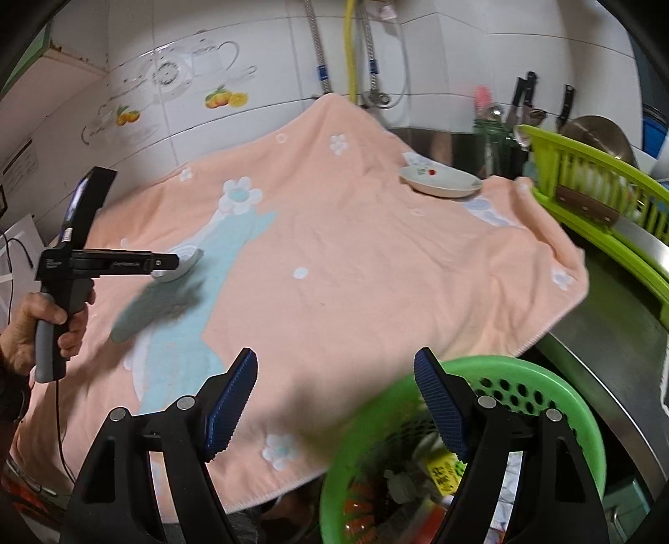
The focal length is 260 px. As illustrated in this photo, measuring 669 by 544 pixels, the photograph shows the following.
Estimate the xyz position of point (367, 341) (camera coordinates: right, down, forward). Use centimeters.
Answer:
(3.0, 4.9, 21.9)

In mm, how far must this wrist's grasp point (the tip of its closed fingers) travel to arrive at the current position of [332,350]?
89

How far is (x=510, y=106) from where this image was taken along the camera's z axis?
1.560 feet

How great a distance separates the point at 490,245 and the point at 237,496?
0.392 metres

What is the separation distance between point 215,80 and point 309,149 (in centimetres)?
29.1

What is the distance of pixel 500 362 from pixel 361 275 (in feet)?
0.591

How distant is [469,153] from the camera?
20.80 inches

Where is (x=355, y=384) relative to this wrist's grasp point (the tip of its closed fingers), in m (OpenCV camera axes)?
(0.017, 0.045, 0.069)

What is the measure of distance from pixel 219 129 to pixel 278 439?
603 mm

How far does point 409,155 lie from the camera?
54.9 cm

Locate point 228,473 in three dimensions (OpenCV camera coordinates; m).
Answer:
(-0.095, 0.172, 0.174)

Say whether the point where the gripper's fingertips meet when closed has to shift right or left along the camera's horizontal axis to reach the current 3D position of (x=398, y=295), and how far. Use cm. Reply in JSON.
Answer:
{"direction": "right", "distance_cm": 6.5}

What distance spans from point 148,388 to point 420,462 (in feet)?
0.977

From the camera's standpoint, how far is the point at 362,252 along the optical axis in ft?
1.066

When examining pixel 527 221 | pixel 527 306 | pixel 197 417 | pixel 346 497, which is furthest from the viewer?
pixel 527 221

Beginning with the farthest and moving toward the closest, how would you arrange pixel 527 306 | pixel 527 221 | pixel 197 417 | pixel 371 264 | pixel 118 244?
pixel 118 244, pixel 527 221, pixel 371 264, pixel 527 306, pixel 197 417

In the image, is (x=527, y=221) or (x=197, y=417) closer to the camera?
(x=197, y=417)

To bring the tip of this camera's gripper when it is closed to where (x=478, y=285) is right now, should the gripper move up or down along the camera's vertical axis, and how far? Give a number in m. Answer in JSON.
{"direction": "up", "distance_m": 0.036}

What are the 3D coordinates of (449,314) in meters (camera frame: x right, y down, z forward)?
(0.111, 0.029, 0.228)

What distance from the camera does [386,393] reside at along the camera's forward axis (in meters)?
0.210

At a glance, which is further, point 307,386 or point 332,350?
point 332,350

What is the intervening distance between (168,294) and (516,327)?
0.443 metres

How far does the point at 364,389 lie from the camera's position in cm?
20.0

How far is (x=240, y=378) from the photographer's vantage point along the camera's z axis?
9.1 cm

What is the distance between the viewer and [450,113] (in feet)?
1.636

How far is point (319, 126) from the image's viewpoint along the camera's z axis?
49.4cm

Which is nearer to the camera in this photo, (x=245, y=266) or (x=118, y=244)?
(x=245, y=266)
